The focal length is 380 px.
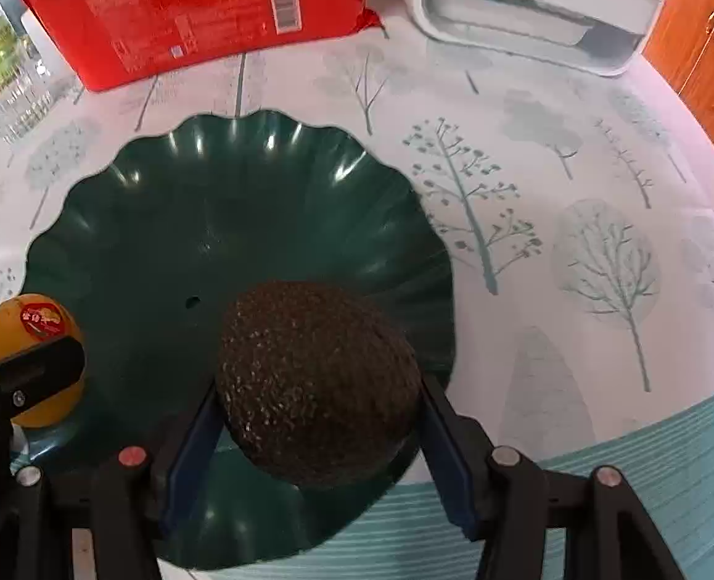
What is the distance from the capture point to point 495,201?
0.697 feet

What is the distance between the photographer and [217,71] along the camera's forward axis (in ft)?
0.876

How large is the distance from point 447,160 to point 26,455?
319 mm

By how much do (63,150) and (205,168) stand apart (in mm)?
169

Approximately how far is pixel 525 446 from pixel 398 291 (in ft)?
0.325

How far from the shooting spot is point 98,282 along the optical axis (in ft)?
0.584

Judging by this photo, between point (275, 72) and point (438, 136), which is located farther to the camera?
point (275, 72)

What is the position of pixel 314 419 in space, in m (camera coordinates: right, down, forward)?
(-0.010, 0.033, 0.092)

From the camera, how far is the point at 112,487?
59mm

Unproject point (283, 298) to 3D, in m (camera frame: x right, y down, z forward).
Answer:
(-0.022, 0.003, 0.110)

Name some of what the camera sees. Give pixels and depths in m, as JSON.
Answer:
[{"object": "dark bumpy avocado", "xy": [317, 383], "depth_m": 0.094}, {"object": "red cup package", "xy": [206, 0], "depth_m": 0.211}, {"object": "dark green scalloped plate", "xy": [206, 204], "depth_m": 0.198}]

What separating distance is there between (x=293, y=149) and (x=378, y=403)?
0.512ft

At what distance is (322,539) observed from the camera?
0.119 metres

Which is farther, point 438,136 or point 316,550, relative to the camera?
point 438,136

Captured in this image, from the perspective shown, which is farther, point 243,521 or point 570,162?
point 570,162

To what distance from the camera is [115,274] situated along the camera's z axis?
0.181 metres

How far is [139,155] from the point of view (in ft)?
0.644

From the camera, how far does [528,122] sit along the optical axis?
0.243 meters
